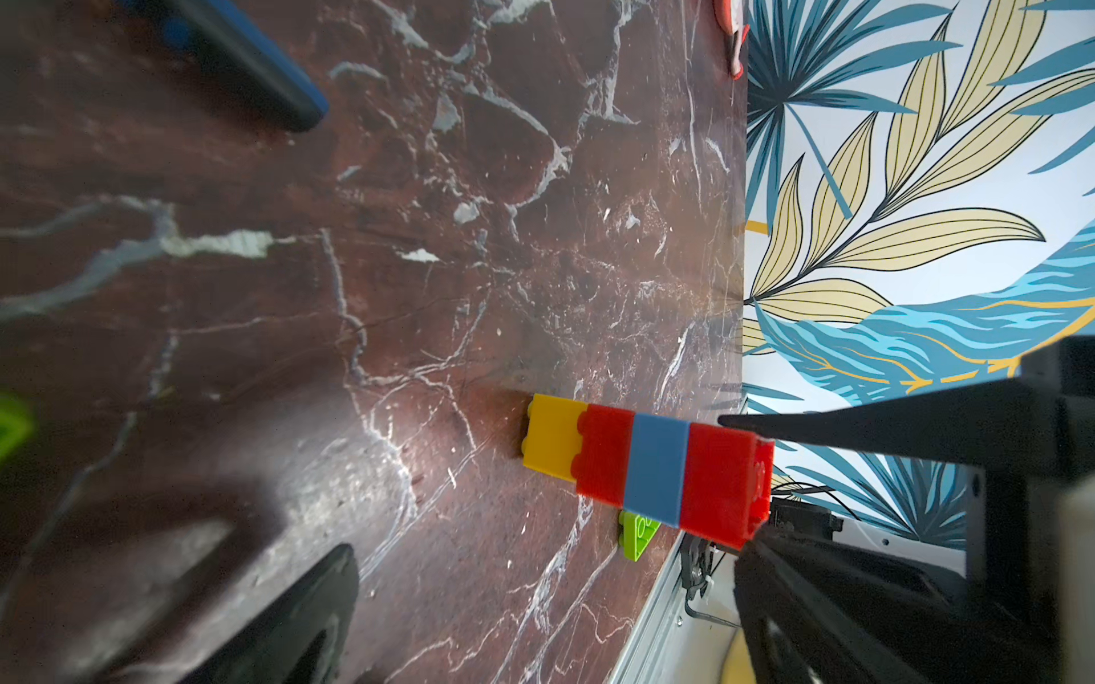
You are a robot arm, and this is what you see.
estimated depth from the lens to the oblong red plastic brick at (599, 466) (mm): 143
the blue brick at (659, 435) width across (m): 0.019
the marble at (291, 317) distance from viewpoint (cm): 10.2
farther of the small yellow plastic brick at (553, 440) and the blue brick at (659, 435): small yellow plastic brick
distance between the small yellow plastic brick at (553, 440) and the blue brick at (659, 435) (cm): 5.2
